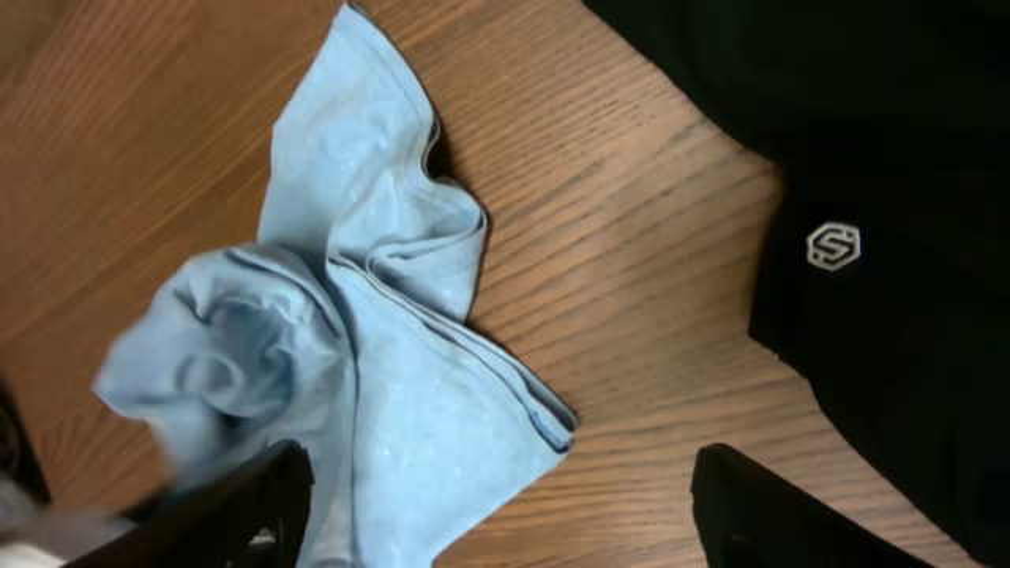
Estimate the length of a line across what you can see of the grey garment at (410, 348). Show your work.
True size ≈ 22.3 cm
Opposite edges: (259, 234), (557, 459)
Size in pixels = √((557 − 259)² + (459 − 234)²) = 373 px
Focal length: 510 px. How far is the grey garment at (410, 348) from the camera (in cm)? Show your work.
Distance = focal length × true size ÷ size in pixels = 510 × 22.3 ÷ 373 = 30.5 cm
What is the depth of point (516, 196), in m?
0.26
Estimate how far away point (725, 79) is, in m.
0.19
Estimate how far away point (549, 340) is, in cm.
26.5
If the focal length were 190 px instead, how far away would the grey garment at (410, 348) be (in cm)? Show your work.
Distance = focal length × true size ÷ size in pixels = 190 × 22.3 ÷ 373 = 11.4 cm
